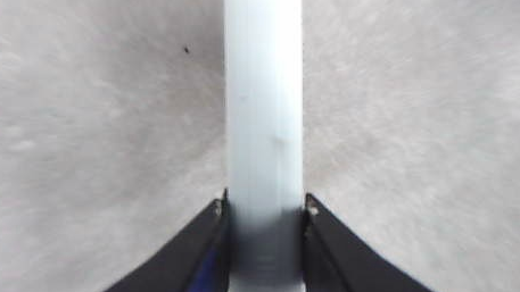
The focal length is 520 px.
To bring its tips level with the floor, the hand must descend 16.9 cm.
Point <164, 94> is 0.0 cm above the floor.
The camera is 29.6 cm above the floor.
